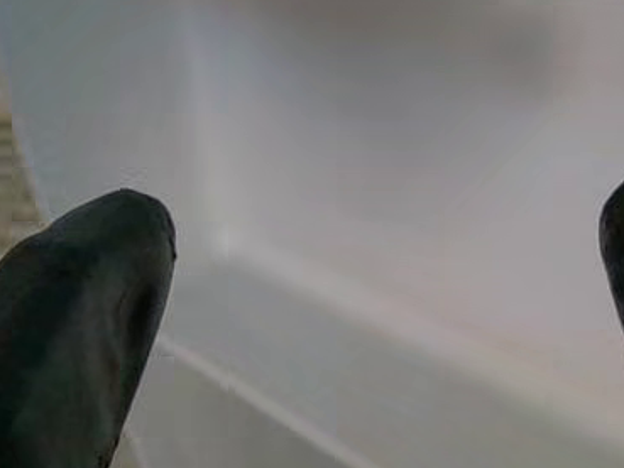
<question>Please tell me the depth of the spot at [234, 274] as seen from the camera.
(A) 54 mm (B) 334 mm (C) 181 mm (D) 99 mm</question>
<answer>(B) 334 mm</answer>
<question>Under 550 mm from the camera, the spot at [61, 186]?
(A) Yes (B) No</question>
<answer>(A) Yes</answer>
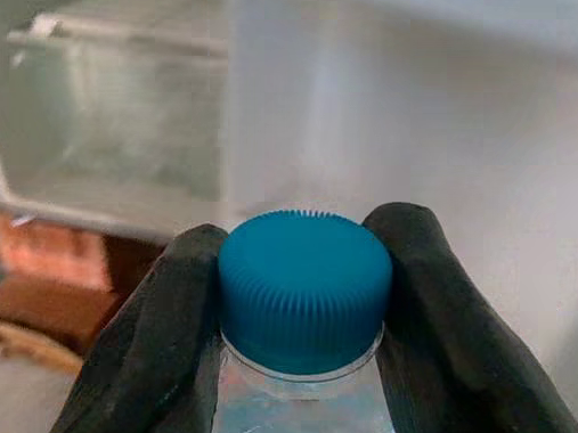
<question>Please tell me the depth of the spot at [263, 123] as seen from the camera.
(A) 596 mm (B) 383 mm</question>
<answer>(B) 383 mm</answer>
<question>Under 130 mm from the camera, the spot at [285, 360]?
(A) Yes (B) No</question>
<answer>(A) Yes</answer>
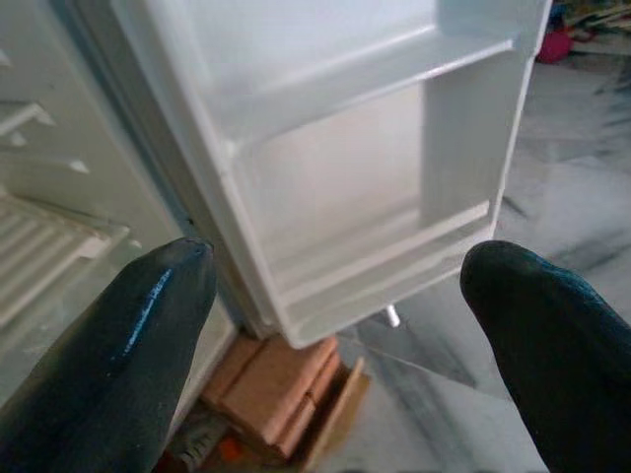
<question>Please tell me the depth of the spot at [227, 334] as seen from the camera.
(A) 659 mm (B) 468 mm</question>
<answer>(A) 659 mm</answer>
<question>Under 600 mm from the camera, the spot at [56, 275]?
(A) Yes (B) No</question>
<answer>(A) Yes</answer>
